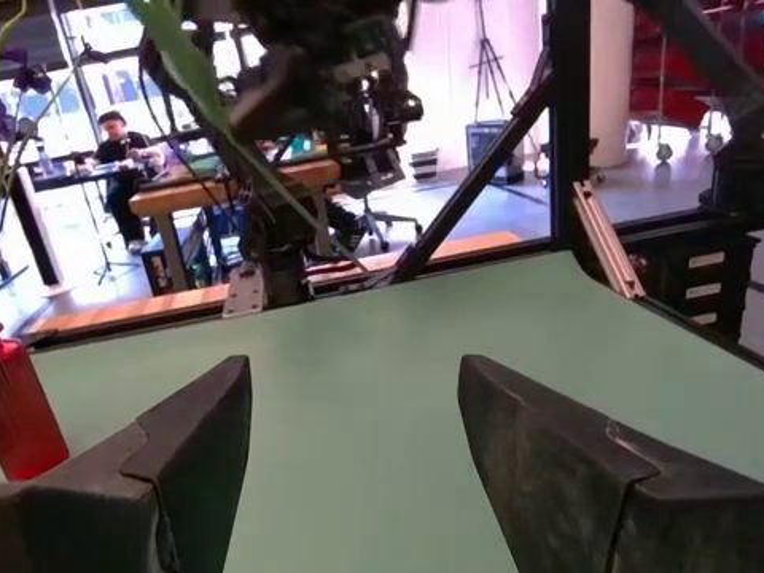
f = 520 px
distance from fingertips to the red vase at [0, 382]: 39.1 cm
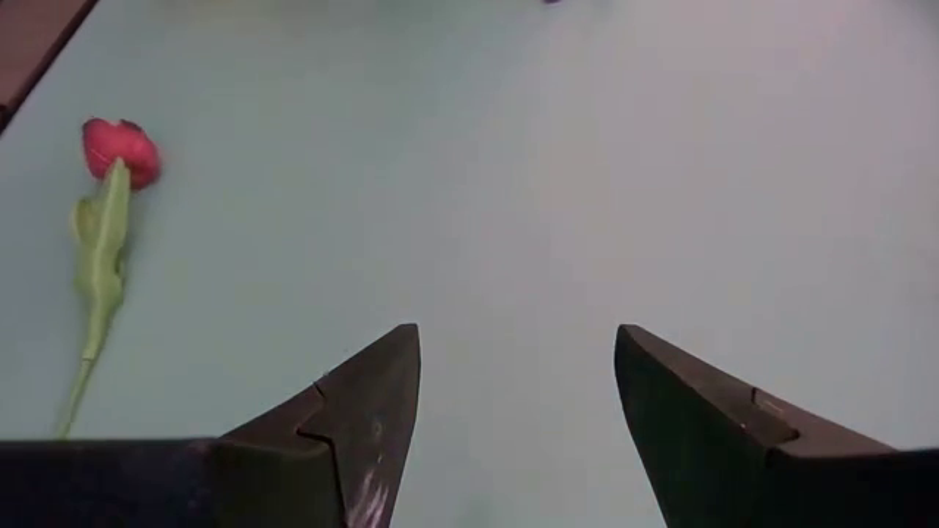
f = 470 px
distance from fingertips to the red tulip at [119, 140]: 29.5 cm
